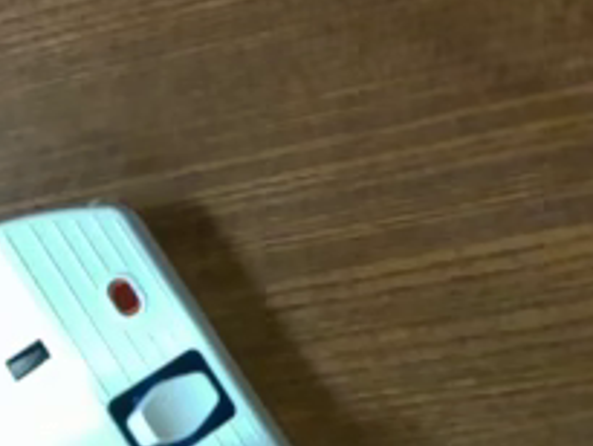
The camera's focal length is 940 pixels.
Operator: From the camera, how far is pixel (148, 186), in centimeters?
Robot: Roughly 20.3 centimeters.
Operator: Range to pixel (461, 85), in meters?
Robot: Estimated at 0.200 meters.
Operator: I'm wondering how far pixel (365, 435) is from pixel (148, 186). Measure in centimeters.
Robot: It comes to 7.0 centimeters.
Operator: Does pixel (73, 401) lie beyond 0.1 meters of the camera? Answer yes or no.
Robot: yes
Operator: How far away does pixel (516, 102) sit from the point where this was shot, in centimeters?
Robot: Approximately 19.9 centimeters.
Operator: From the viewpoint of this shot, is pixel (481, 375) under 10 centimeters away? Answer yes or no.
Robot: no
